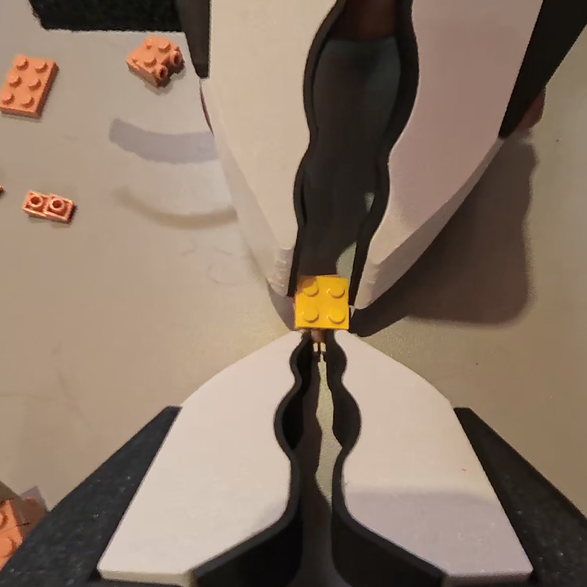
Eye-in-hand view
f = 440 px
Given point (441, 267) and point (6, 160), return the one farther from the camera.
Answer: point (6, 160)
What depth would a depth sensor at the camera report for point (466, 129)?
Answer: 11 centimetres
Could you estimate how far point (441, 561) is from the camera?
Answer: 6 centimetres
Distance of point (298, 343) from the lens?
Answer: 12 centimetres
From point (441, 561), how far is point (6, 160)?
Answer: 20 centimetres
Could you estimate how far point (377, 230) is from the camera?
Answer: 11 centimetres
Could you estimate how far point (324, 479) is from the camera?
Answer: 13 centimetres
